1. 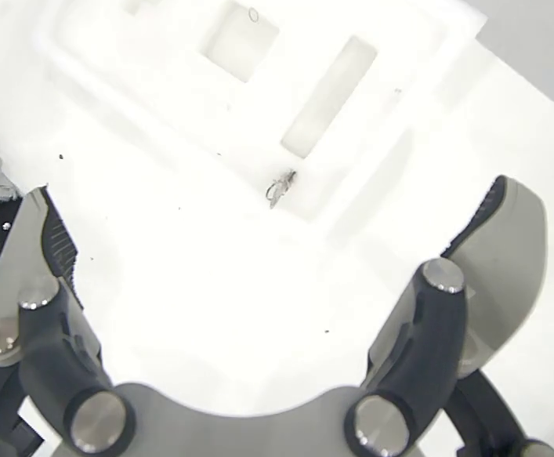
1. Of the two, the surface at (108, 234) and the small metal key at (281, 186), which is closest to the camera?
The small metal key at (281, 186).
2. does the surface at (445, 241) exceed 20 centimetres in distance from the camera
Yes.
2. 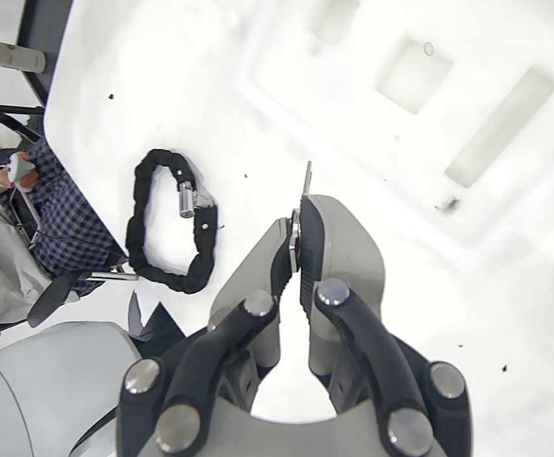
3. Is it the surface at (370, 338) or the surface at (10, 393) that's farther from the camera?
The surface at (10, 393).
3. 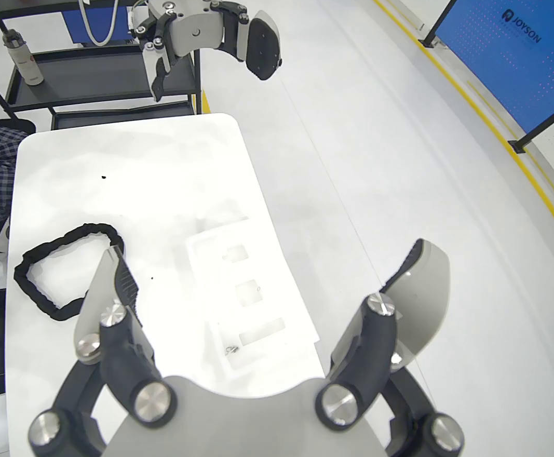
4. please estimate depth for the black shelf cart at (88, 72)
99.7 centimetres.
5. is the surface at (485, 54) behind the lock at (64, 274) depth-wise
Yes.
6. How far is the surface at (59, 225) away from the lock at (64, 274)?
12.2 centimetres.
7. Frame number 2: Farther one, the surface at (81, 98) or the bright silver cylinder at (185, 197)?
The surface at (81, 98).
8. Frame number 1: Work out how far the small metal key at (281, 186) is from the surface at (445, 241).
14.5 centimetres.
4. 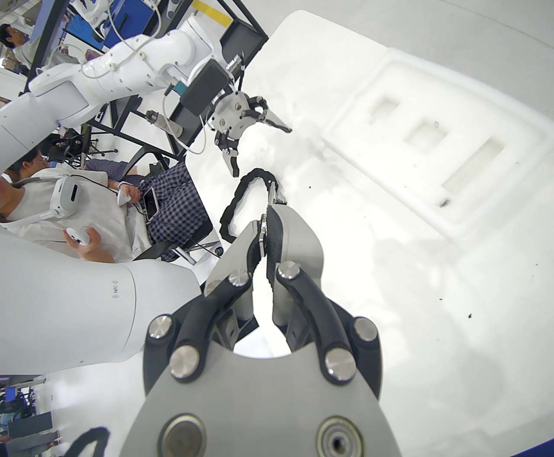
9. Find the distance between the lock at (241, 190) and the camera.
55.9 centimetres.
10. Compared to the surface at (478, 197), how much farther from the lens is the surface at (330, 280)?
13.9 centimetres.
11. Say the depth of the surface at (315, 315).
7.0 centimetres.
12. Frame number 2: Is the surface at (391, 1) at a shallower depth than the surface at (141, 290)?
Yes.
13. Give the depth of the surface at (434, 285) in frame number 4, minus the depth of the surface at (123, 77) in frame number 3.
-71.1 centimetres.
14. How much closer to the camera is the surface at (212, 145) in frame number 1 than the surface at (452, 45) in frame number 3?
216.5 centimetres.
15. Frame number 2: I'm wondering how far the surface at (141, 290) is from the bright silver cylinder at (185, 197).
77.2 centimetres.
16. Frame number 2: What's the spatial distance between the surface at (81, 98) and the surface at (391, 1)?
55.5 centimetres.
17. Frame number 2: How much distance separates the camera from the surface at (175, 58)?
41.9 centimetres.
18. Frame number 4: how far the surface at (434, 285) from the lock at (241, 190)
45.7 centimetres.
